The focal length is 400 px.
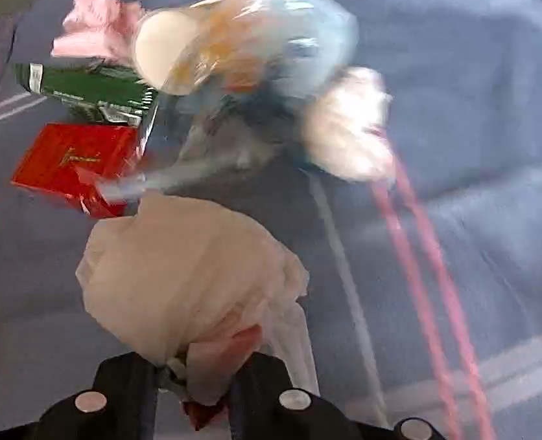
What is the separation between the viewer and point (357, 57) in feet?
0.81

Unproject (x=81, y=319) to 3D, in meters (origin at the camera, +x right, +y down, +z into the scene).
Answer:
(-0.103, 0.056, 0.198)

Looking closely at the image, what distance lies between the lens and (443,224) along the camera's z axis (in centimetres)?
18.4

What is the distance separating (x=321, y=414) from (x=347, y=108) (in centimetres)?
14.8

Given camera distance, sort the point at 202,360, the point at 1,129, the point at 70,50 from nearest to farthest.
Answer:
the point at 202,360 → the point at 70,50 → the point at 1,129

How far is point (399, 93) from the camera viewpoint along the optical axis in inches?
8.90

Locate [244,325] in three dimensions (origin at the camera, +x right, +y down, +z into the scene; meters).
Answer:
(-0.006, 0.027, 0.100)

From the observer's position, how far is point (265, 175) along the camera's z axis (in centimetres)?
21.9

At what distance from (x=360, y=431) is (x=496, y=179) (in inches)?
6.46

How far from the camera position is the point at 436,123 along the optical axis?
8.32 inches

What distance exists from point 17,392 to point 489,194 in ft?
0.93

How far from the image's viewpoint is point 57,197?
0.23 m

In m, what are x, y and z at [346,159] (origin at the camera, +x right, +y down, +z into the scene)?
(0.037, -0.029, 0.189)

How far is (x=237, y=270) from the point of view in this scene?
0.11 m

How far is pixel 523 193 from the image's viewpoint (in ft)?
0.59

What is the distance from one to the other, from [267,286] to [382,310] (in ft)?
0.28

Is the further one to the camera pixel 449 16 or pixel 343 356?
pixel 449 16

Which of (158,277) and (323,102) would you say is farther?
(323,102)

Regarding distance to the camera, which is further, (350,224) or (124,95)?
(124,95)

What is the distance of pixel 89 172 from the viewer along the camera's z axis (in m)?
0.22

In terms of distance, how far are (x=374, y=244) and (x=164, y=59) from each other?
14.4 centimetres

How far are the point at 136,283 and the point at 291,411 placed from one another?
0.05 meters

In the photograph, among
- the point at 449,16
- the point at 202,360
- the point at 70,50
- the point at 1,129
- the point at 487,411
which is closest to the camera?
the point at 202,360
